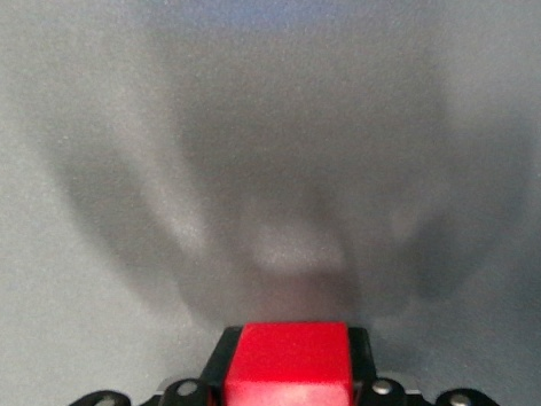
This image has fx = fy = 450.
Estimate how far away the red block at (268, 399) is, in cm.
12.0
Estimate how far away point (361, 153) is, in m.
0.134
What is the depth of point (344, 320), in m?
0.154
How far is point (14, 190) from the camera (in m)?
0.130
